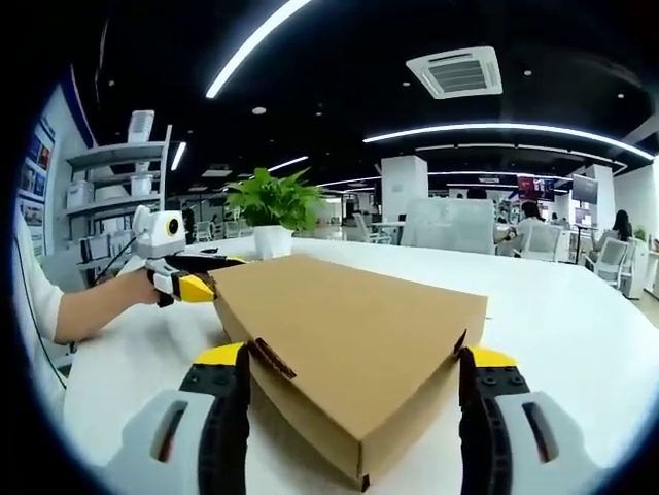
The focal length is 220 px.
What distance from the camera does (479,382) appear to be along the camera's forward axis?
0.214ft

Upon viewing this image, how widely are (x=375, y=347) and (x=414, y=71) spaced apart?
8.343 ft

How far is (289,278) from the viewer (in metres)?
0.222

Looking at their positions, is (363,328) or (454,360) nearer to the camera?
(454,360)

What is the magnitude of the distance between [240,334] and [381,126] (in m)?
4.077

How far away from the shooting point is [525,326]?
237mm

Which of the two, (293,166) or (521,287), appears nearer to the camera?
(521,287)

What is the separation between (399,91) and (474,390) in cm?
317.2

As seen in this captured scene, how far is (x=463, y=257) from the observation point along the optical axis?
0.753 metres

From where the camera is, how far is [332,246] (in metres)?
1.058

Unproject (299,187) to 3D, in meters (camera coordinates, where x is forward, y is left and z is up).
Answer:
(0.727, 0.166, 0.225)

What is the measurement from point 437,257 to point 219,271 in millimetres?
740

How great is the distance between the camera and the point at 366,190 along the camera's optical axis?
543.3 centimetres

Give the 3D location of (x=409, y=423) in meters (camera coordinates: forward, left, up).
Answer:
(0.075, -0.030, -0.081)

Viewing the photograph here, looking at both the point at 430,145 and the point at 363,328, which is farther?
the point at 430,145

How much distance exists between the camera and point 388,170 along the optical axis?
5.227m

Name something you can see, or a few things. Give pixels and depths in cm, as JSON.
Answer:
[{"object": "potted green plant", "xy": [273, 206], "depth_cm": 68.0}]

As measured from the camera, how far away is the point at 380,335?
117 millimetres
